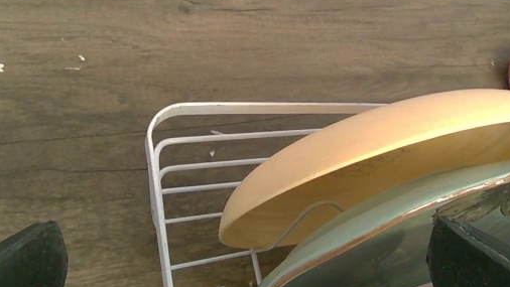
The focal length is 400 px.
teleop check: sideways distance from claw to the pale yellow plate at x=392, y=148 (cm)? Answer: right by 5.4 centimetres
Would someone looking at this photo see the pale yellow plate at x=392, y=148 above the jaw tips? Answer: yes
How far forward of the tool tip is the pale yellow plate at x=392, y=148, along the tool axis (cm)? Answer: 5.3 centimetres
